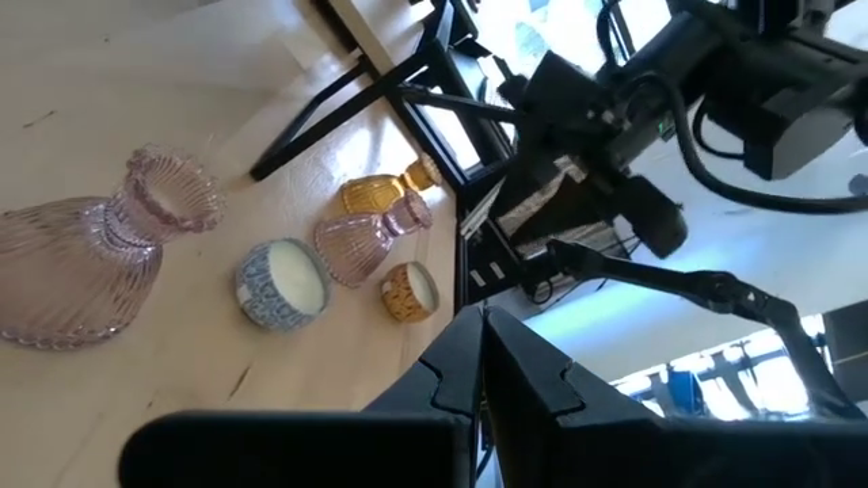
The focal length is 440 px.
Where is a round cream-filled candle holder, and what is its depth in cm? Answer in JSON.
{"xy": [281, 277], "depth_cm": 27.9}
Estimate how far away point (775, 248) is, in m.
2.393
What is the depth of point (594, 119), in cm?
28.4
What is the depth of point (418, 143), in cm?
76.3
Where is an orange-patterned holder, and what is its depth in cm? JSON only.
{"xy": [411, 297], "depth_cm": 42.1}
